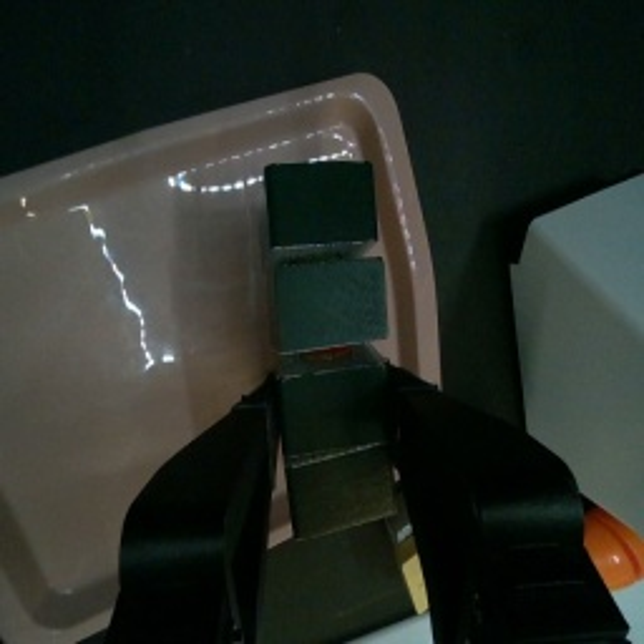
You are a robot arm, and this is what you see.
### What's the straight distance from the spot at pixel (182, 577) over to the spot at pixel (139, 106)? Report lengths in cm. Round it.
I'd say 15 centimeters.

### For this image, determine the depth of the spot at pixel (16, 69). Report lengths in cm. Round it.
Somewhere near 15 centimeters.

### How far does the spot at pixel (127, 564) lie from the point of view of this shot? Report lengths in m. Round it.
0.07 meters or so.

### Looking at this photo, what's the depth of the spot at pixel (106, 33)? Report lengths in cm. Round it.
16 centimeters or so.

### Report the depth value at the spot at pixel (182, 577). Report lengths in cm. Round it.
I'd say 7 centimeters.

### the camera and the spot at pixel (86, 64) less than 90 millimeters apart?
no

